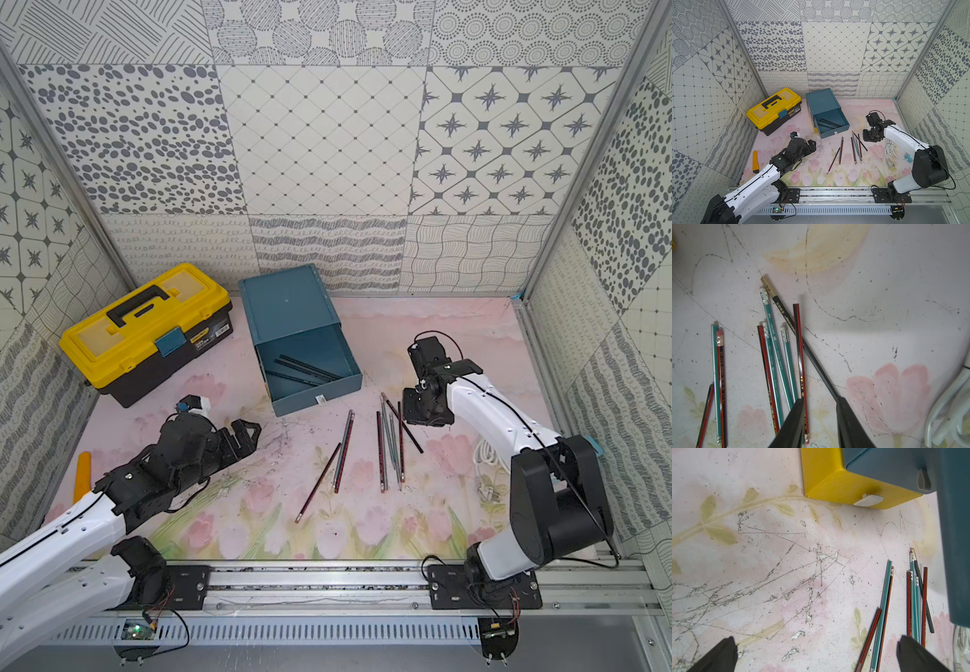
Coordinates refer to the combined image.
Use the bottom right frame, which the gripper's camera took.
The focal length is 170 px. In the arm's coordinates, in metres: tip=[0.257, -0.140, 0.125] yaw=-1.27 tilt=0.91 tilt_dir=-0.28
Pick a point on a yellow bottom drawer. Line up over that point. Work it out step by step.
Yellow bottom drawer: pixel (822, 453)
Where the gripper would land: (758, 624)
Gap right in the image ≈ 0.037 m
Gap up in the image ≈ 0.171 m
Image right, in the arm's axes = (cos(yaw), sin(yaw)) = (cos(-1.27), sin(-1.27)) = (0.296, -0.955)
Image up, in the arm's axes = (-sin(yaw), cos(yaw)) = (0.955, 0.296)
Move = gap right × image right + gap up × image up = 0.037 × (0.296, -0.955) + 0.171 × (0.955, 0.296) = (0.174, 0.015) m
Goal = tip + move = (0.257, -0.140) + (0.174, 0.015) = (0.431, -0.125) m
Length of the move = √(0.174² + 0.015²) = 0.175 m
Already lined up (within 0.02 m)? 0.175 ≥ 0.02, so no
